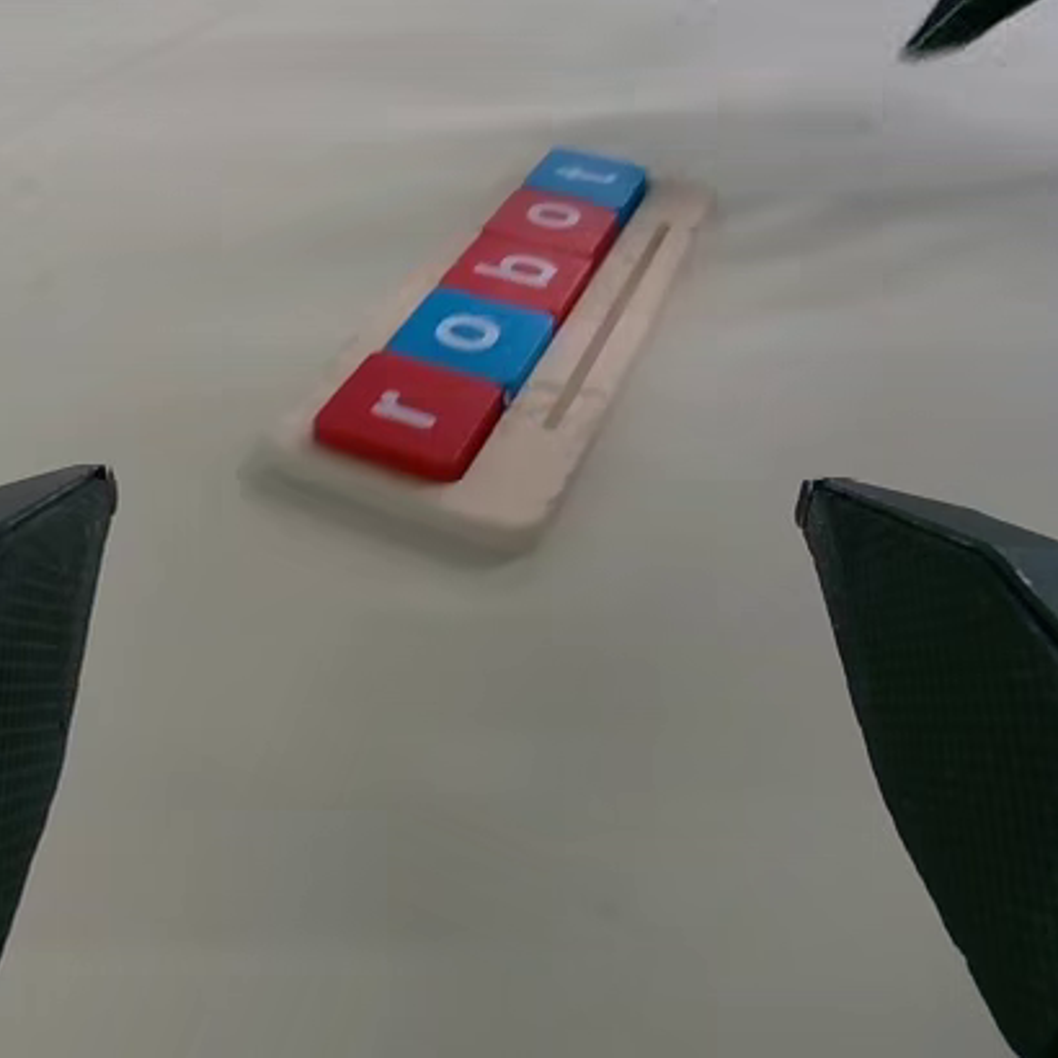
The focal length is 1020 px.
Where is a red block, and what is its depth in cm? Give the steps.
Position in the image: (419, 419)
Opposite edges: (338, 391), (485, 440)
Apparent size = √((485 - 338)² + (440 - 391)²) = 155 px
True size ≈ 3.0 cm
Distance from the camera = focal length × true size / apparent size = 1020 × 3.0 / 155 = 19.7 cm
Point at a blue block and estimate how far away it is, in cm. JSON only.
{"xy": [465, 334], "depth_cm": 21.8}
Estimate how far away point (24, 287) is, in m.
0.252
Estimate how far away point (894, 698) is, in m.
0.083
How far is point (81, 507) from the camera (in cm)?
9.1
